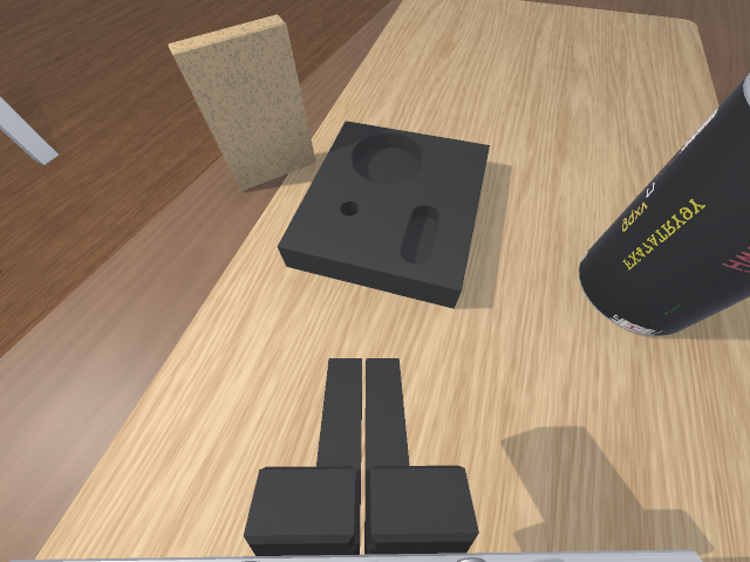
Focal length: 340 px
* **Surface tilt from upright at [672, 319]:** 0 degrees
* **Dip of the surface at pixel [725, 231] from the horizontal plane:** 90 degrees
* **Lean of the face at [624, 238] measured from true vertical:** 0 degrees
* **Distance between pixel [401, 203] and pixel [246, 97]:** 5 inches
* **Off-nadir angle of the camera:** 30 degrees
